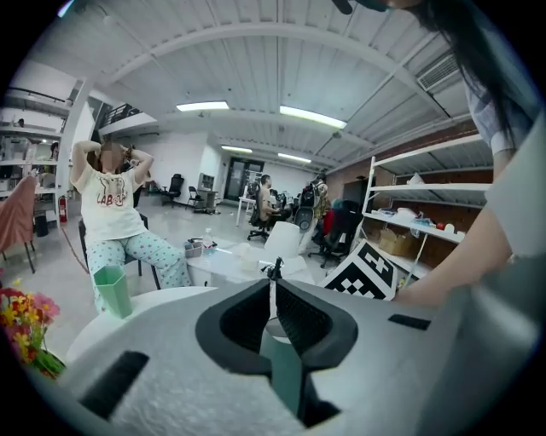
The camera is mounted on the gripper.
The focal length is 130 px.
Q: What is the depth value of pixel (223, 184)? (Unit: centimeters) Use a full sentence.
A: The camera sees pixel (223, 184) at a depth of 507.4 cm.
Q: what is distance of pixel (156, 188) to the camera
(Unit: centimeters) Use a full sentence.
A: Looking through the camera, pixel (156, 188) is about 367.0 cm away.
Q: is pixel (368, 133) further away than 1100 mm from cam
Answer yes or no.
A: yes
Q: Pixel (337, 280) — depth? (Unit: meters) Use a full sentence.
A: Measured from the camera, pixel (337, 280) is 0.125 m away.
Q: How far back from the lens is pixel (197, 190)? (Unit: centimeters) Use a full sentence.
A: Measured from the camera, pixel (197, 190) is 405.9 cm away.
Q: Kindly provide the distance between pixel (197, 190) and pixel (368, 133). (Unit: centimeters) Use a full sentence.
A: The distance from pixel (197, 190) to pixel (368, 133) is 529.0 cm.
